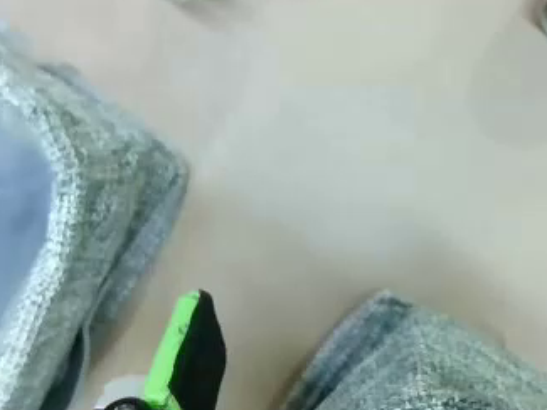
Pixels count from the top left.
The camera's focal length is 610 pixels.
The surface at (315,251) from the surface at (96,79), distance (millimetres)? 119 mm
Please compute the straight-line distance between the surface at (238,353) and the surface at (118,348). (in millimetres) 51 mm
What's the z-distance of the surface at (339,118) from the camera (millimetres)? 252 mm
How far back from the lens is the surface at (118,348) (millimetres)? 252 mm
